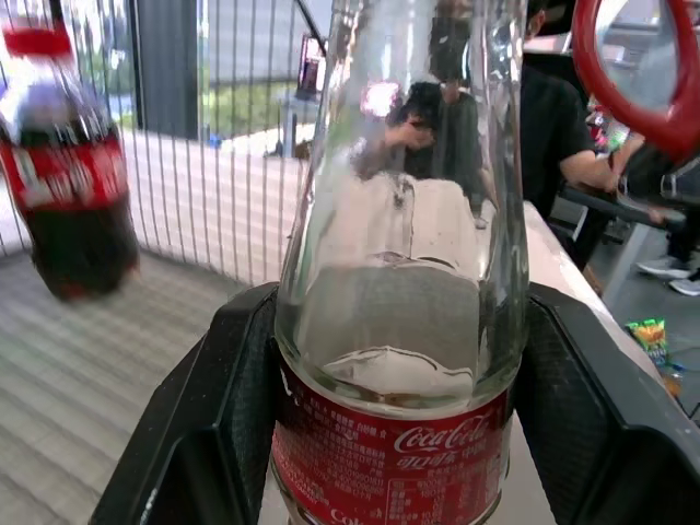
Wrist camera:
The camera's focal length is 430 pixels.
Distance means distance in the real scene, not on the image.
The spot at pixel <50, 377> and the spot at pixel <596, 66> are 256 mm apart.
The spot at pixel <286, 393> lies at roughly 76 mm from the camera.
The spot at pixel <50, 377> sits 212 mm from the camera.
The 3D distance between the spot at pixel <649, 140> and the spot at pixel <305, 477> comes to 121 mm.
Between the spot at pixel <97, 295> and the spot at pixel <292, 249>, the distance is 248 mm.
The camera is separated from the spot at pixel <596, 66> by 101 mm.
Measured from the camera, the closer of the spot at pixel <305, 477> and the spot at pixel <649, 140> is the spot at pixel <305, 477>.
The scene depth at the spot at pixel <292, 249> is 76 mm.
